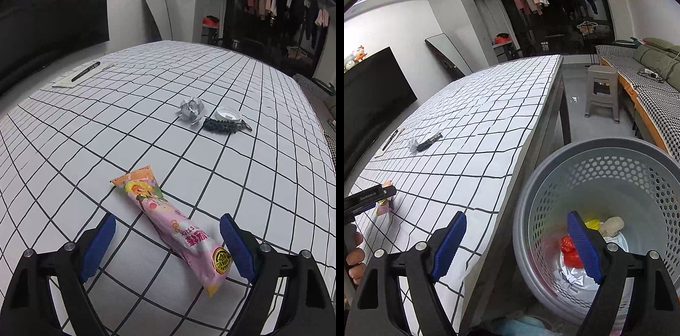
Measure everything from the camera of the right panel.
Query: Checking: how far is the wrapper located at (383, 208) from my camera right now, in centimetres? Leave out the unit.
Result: 19.5
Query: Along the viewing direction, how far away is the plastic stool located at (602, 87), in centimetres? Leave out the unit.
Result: 120.9
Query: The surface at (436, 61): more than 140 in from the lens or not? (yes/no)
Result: no
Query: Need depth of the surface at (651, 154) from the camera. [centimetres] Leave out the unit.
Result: 17.8
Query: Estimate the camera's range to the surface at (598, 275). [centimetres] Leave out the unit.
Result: 5.4
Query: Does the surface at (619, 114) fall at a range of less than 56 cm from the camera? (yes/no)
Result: no
